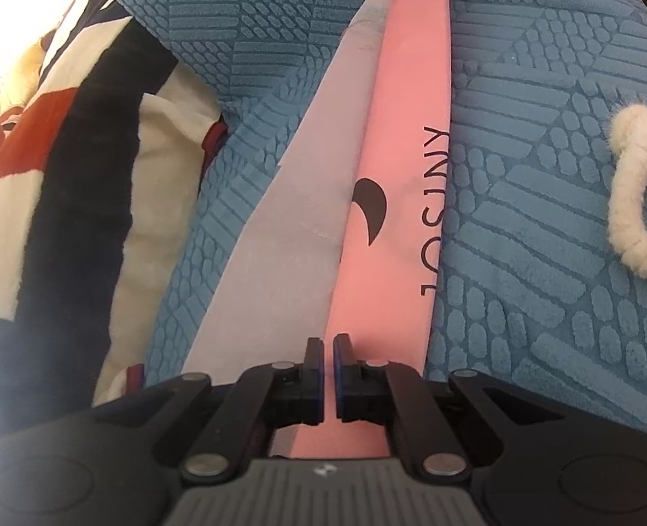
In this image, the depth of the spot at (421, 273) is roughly 6 in.
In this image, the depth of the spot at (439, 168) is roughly 6 in.
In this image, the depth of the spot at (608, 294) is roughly 5 in.
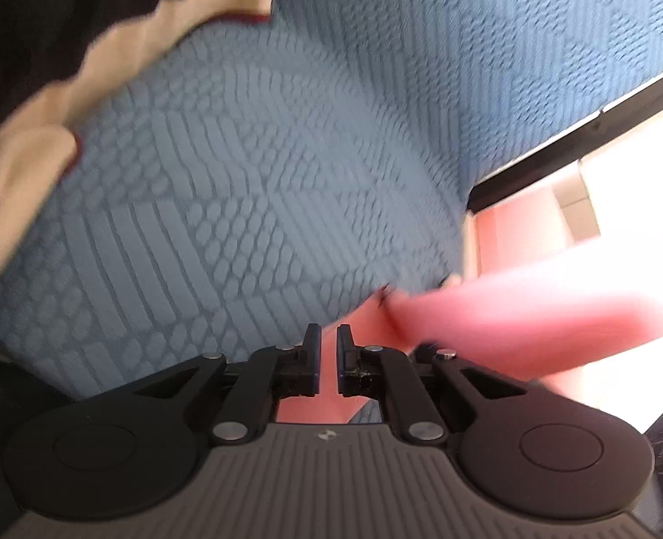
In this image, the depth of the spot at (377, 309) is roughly 9 in.
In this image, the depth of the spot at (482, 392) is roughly 3 in.
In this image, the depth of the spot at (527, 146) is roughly 15 in.
